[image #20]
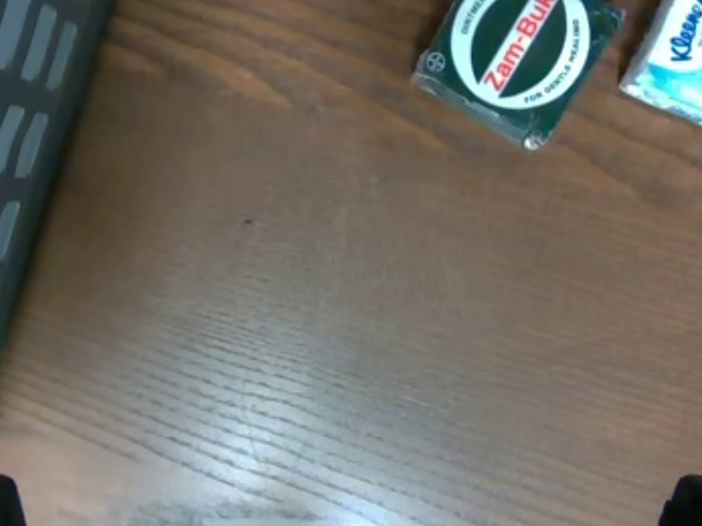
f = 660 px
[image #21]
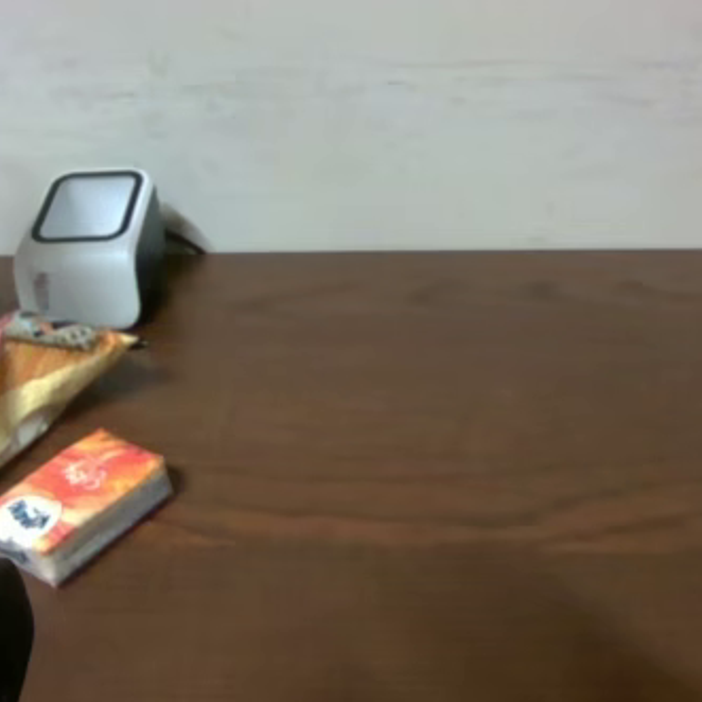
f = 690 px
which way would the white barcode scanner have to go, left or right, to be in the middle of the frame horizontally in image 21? right
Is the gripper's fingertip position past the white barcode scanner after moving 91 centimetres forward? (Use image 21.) yes
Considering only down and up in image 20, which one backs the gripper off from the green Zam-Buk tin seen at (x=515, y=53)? down
